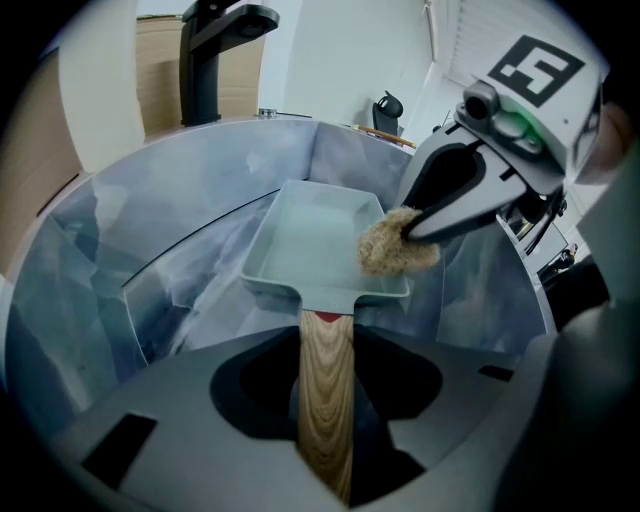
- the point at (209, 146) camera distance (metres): 0.131
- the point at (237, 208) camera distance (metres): 0.228
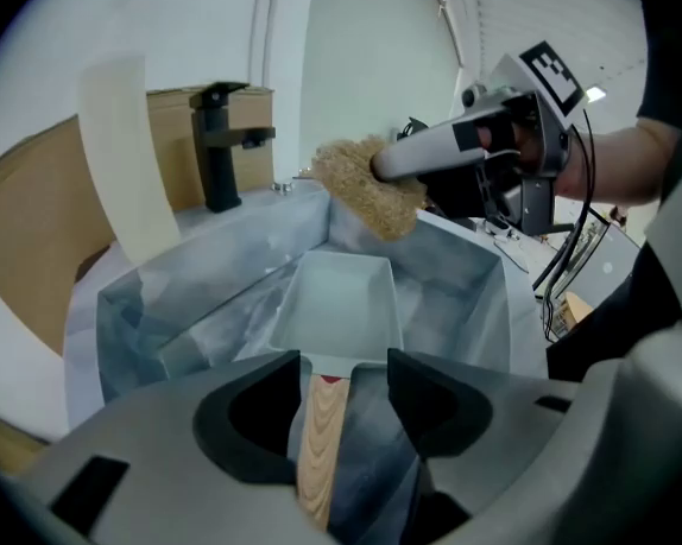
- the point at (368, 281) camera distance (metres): 0.331
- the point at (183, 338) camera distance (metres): 0.215
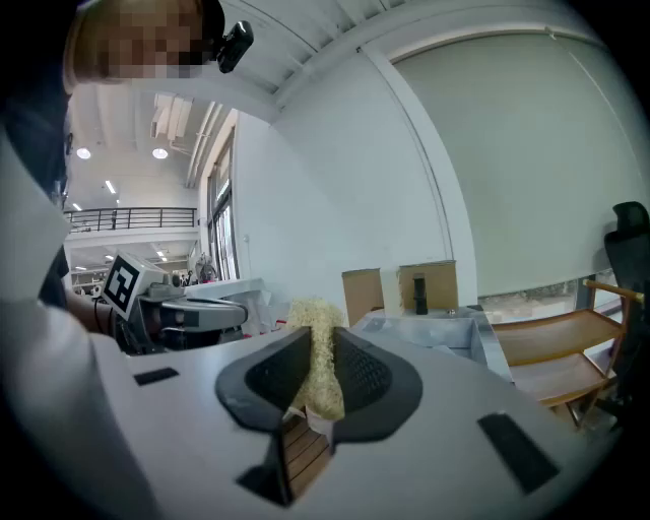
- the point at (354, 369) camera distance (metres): 0.076
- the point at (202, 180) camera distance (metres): 4.404
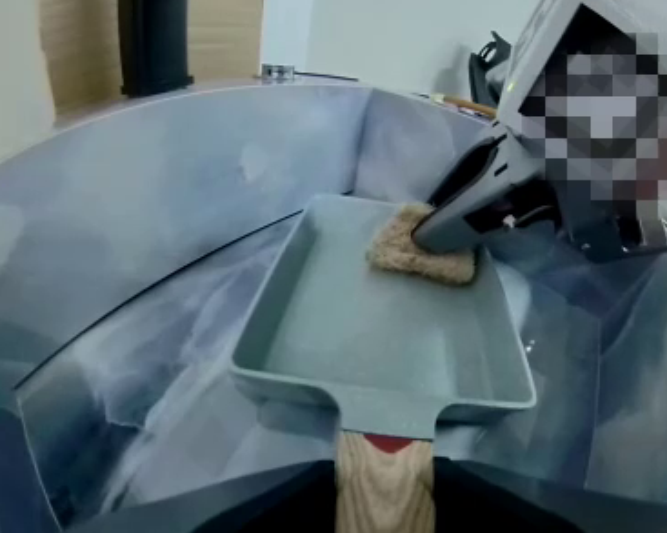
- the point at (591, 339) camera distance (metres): 0.183
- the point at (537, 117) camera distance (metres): 0.101
